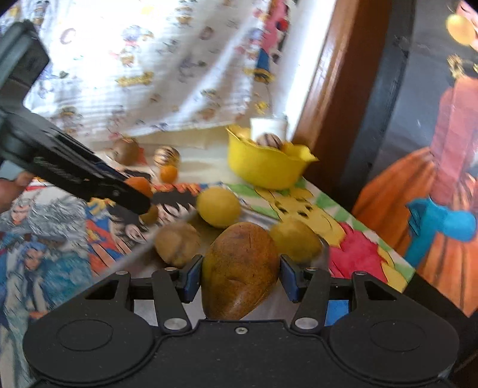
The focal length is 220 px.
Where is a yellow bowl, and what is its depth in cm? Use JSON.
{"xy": [266, 167], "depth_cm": 43.3}
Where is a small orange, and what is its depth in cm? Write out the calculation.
Pixel: (168, 173)
Edges: (168, 164), (168, 183)
Size in the image = 183 - 164 = 19 px
True size ~ 3.4 cm
Depth = focal length * true size / size in the image = 220 * 3.4 / 19 = 39.4 cm
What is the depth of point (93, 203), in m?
0.266
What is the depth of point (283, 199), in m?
0.478
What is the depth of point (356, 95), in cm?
55.3
